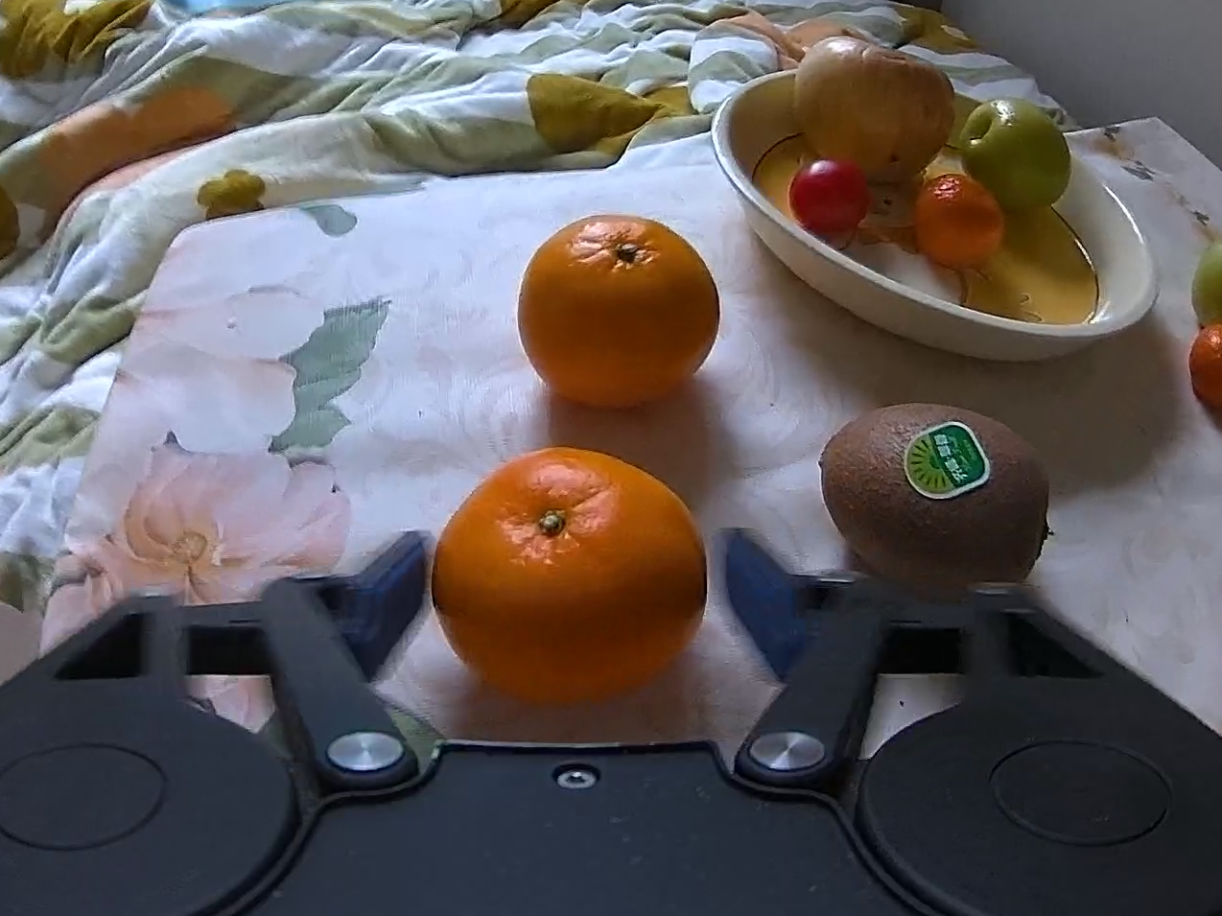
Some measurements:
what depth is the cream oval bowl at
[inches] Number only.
11.7
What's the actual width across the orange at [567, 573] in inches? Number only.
2.0
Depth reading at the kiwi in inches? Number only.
5.8
